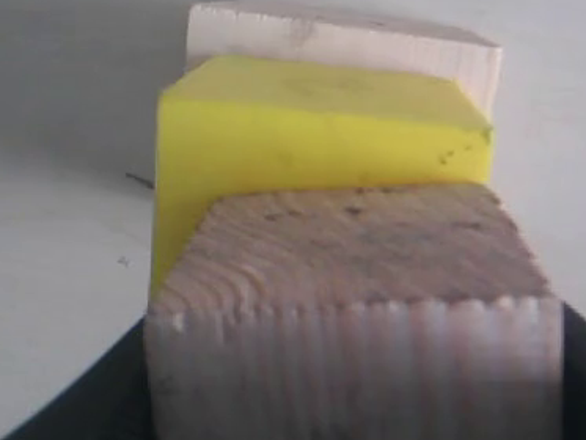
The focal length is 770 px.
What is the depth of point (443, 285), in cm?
9.2
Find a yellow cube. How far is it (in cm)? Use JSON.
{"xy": [245, 126], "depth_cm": 14.0}
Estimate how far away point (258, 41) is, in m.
0.20
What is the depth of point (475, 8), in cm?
27.2
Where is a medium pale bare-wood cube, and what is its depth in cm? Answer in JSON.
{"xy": [354, 346], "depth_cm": 8.9}
